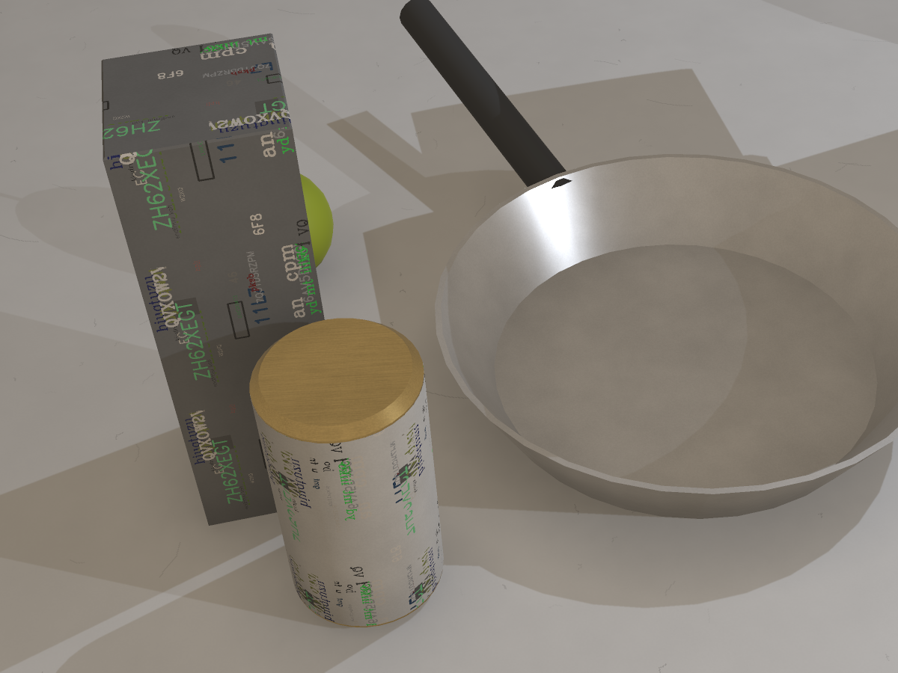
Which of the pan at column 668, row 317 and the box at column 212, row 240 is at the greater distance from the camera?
The pan.
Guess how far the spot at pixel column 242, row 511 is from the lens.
603 mm.
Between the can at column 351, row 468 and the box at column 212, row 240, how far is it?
100 mm.
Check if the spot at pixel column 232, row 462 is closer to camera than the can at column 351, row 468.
No.
